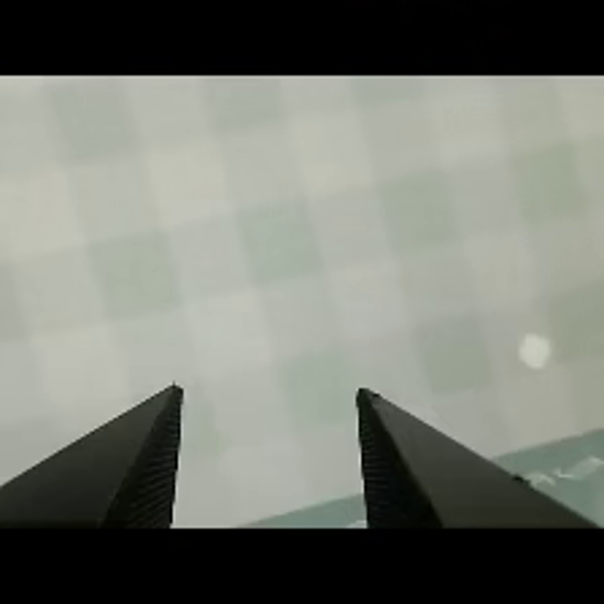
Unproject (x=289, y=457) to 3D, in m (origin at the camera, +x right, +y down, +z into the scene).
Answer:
(0.004, 0.077, 0.344)

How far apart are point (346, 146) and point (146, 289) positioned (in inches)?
5.09

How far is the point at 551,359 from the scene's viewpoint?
0.360m

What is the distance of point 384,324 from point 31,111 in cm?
21.2

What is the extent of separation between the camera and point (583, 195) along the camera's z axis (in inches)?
14.23

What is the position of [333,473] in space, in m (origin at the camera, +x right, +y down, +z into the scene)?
(0.027, 0.086, 0.346)

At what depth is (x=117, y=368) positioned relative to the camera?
332 mm

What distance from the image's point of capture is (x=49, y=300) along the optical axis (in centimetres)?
32.8

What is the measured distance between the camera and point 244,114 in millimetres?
337

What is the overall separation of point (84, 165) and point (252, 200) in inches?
3.40

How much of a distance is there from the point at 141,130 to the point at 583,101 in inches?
9.56

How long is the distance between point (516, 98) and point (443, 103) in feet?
0.137

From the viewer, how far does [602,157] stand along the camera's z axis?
362mm

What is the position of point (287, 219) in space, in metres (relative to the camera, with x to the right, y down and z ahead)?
(0.003, -0.049, 0.342)

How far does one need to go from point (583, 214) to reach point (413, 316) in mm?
113

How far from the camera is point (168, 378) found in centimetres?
33.6

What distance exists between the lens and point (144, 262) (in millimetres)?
333

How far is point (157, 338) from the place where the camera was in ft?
1.098
